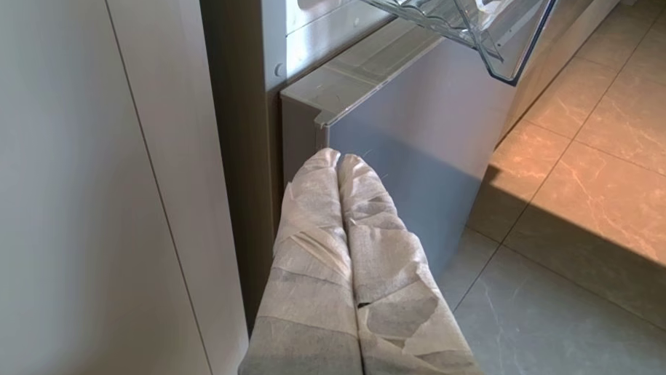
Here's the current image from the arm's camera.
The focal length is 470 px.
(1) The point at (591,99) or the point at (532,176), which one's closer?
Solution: the point at (532,176)
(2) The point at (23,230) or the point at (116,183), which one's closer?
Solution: the point at (23,230)
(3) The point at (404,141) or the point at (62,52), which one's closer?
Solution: the point at (62,52)
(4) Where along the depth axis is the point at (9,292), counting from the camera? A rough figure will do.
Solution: 29 cm
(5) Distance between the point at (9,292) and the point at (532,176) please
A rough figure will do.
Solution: 150 cm
